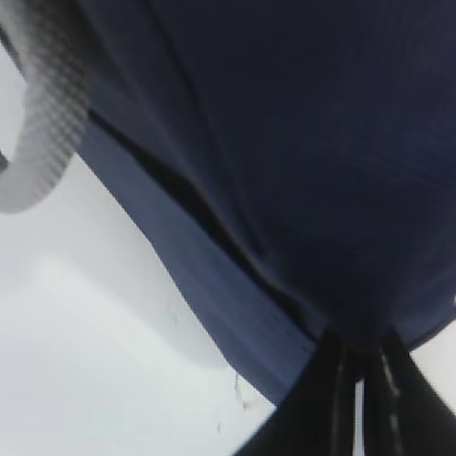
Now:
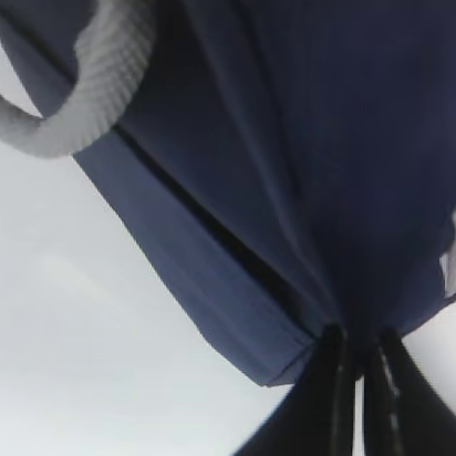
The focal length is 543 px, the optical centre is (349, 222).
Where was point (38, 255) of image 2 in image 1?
[41, 324]
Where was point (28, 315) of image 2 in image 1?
[23, 388]
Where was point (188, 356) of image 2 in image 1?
[185, 442]
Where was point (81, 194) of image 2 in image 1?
[93, 264]
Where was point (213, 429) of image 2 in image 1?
out of view
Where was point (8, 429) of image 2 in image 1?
out of view
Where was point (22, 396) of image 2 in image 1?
out of view
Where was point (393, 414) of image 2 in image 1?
on the gripper
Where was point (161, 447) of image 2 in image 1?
out of view
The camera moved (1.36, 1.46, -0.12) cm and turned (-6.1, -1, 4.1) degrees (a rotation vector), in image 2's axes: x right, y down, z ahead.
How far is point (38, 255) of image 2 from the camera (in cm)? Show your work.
Match in image 1: (41, 324)
Lens distortion: small
Corrected for the turn = (41, 324) rotated by (6.1, 1, -4.1) degrees = (64, 285)
Parallax in y = 285 − 255 = 30 px
Pixels from centre = 285 − 222 = 63 px
Depth = (focal length × move down − pixels from centre × move ahead) ÷ parallax = (543 × 1.46 − 63 × (-0.12)) ÷ 30 = (792.78 − (-7.56)) ÷ 30 = 800.34 ÷ 30 = 26.7 cm
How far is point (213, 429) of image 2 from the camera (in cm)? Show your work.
Match in image 1: out of view, so can't triangulate
Depth ≈ 27.7 cm
